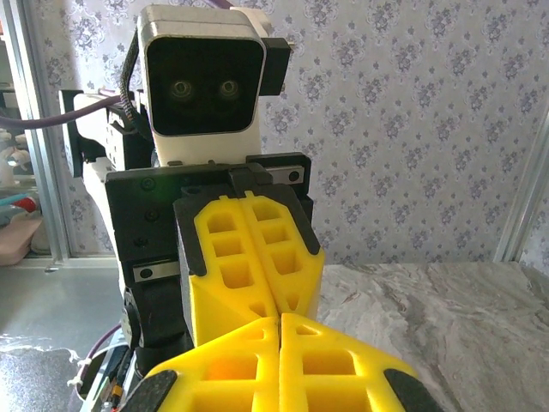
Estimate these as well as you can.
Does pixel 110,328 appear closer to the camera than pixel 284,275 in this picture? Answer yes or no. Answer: no
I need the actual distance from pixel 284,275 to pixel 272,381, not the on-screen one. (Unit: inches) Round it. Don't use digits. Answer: two inches
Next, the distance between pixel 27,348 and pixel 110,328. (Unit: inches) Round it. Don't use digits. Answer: four inches
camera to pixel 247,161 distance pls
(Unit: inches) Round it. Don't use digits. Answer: seven inches
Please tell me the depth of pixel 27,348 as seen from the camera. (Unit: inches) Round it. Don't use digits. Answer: eighteen inches
